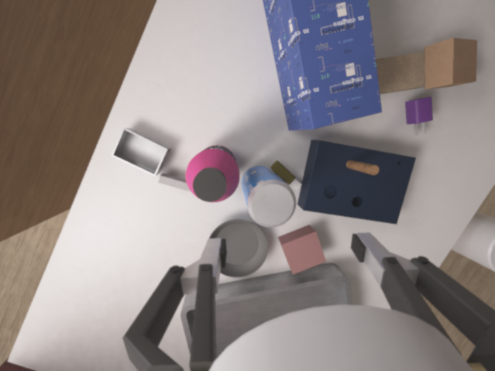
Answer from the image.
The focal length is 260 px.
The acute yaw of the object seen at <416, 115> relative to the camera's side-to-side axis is 79 degrees.
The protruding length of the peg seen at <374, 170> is 0.062 m.
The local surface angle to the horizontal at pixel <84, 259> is 0 degrees.
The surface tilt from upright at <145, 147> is 90 degrees.
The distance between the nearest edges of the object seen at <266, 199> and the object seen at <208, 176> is 0.013 m.
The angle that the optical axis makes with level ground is 78 degrees.
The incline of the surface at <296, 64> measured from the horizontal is 90 degrees.
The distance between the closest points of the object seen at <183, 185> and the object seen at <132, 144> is 0.005 m.
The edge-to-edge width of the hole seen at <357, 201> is 0.016 m.
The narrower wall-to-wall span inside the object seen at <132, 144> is 0.039 m.
